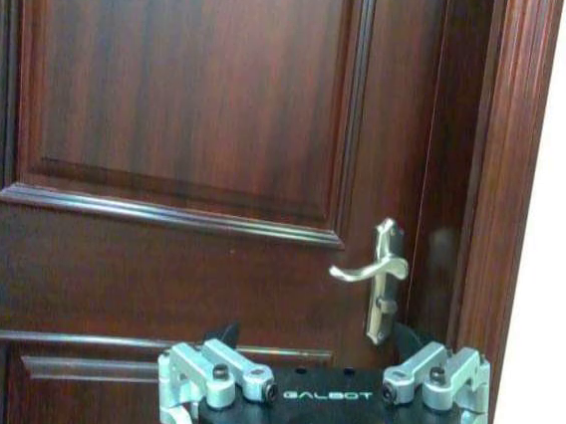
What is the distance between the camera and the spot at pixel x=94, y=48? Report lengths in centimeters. Close to 40.6 cm.
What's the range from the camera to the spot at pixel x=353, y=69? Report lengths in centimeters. I'd estimate 45.5 cm.
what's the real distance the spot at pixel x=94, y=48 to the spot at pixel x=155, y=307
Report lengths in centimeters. About 25.4 cm.
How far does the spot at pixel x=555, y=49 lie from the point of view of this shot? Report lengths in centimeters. 36.3 cm.
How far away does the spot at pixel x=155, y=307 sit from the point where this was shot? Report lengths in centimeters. Around 44.0 cm.
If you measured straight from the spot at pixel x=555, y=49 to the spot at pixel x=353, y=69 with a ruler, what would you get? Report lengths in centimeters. The distance is about 24.1 cm.
